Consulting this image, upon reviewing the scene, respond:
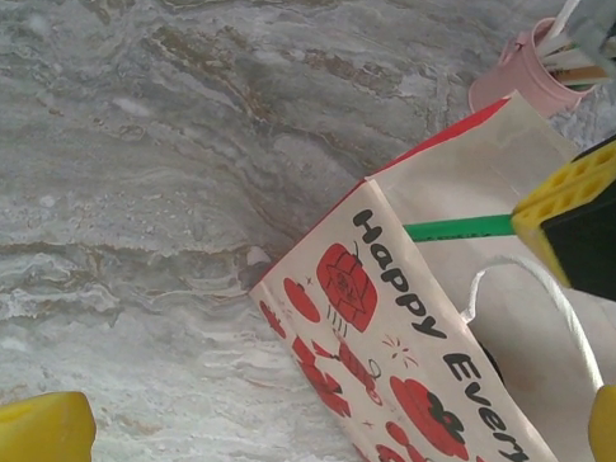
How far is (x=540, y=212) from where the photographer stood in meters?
0.209

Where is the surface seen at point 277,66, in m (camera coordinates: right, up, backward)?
(-0.032, 0.175, -0.532)

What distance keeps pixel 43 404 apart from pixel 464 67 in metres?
0.638

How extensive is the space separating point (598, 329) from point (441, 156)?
152 millimetres

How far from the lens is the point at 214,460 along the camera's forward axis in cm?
39.8

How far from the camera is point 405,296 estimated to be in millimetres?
223

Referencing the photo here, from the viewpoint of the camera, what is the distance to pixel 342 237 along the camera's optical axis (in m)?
0.246

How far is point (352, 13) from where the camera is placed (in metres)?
0.591

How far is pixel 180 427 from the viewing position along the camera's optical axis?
0.398 metres

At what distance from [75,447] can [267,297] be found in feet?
1.034

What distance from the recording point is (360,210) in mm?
220

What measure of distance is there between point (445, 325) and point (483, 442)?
0.071 m

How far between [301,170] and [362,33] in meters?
0.204

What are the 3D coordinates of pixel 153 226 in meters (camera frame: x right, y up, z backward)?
(-0.134, 0.004, -0.439)

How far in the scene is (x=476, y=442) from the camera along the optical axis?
0.239m

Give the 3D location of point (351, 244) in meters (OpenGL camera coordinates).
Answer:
(0.021, -0.006, -0.242)

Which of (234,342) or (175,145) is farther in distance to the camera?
(175,145)

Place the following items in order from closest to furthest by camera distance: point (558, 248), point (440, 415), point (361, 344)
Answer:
point (558, 248)
point (440, 415)
point (361, 344)

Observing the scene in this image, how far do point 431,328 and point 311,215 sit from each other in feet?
0.930

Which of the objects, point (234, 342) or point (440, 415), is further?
point (234, 342)

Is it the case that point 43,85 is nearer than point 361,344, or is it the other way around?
point 361,344

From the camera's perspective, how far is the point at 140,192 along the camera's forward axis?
0.444m

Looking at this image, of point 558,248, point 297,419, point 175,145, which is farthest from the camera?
point 175,145
